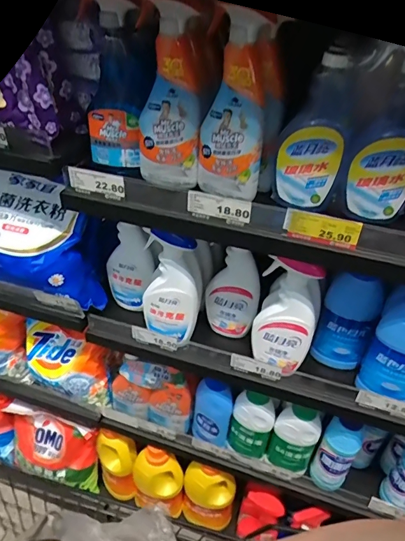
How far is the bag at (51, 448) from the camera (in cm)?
116.3
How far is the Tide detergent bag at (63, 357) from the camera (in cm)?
101.7
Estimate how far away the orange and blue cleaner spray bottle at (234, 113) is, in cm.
59.8
